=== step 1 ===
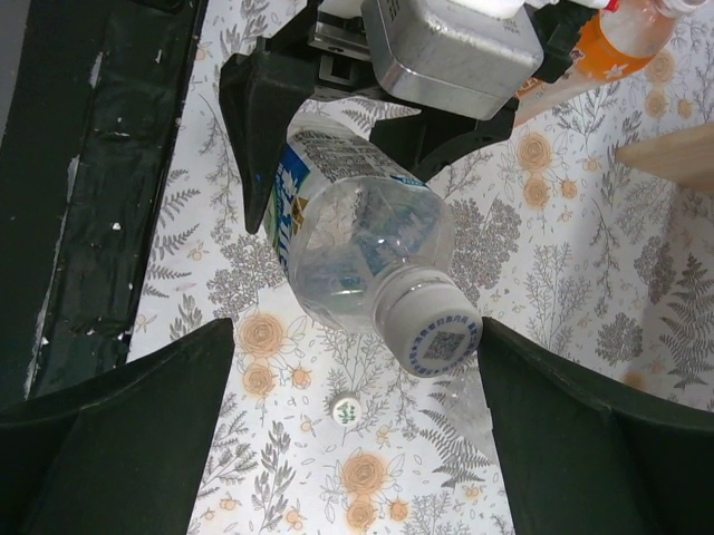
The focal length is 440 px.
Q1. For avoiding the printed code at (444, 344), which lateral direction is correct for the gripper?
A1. left

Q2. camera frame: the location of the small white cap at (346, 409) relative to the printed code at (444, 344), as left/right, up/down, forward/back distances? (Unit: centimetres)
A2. 3.7 cm to the left, 10.6 cm down, 27.5 cm forward

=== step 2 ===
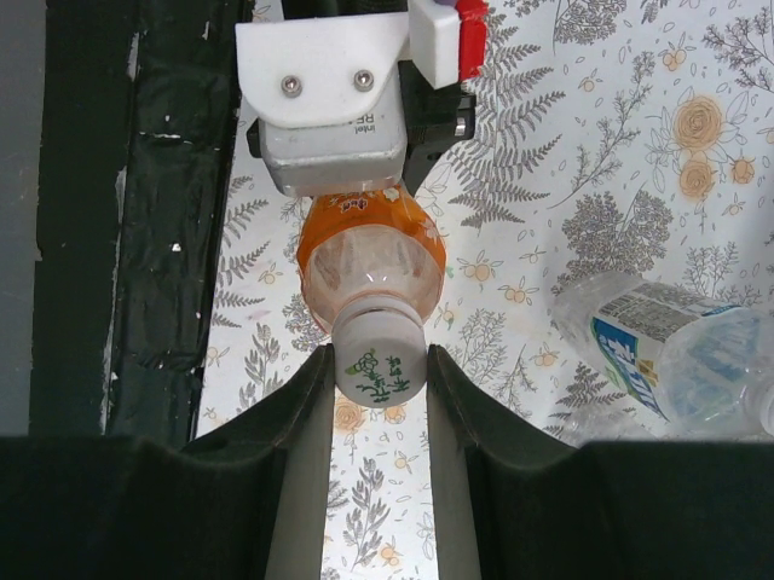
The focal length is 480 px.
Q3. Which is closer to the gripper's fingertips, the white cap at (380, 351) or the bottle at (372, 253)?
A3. the white cap

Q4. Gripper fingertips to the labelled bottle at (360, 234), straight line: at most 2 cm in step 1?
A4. no

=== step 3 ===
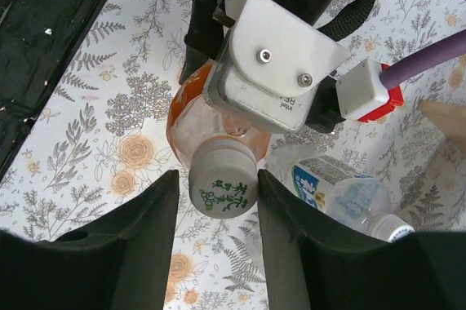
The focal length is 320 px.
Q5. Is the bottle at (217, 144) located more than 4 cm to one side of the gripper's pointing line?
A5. no

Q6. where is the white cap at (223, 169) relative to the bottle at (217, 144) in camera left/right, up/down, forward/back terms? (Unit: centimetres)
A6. 0.2 cm to the right, 1.0 cm down, 1.1 cm back

